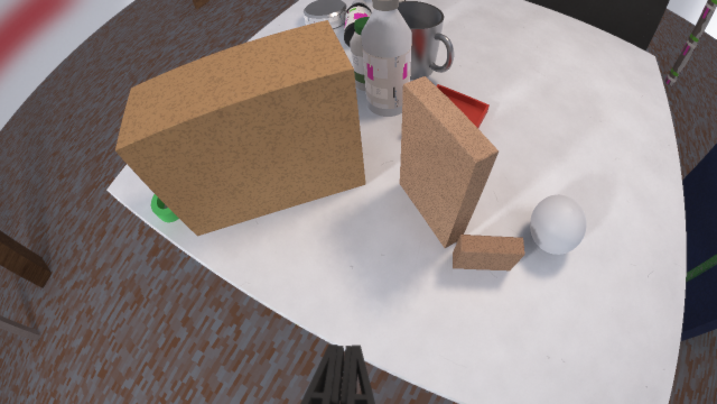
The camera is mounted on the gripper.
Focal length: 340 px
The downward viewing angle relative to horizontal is 59°.
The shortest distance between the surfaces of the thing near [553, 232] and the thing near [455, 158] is 7.3 cm.
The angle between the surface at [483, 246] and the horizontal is 1°.
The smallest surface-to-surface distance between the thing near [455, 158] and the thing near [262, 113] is 4.0 cm.
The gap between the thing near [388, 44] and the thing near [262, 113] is 5.1 cm.
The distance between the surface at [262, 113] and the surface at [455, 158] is 15.9 cm.
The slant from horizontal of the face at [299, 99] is 90°.
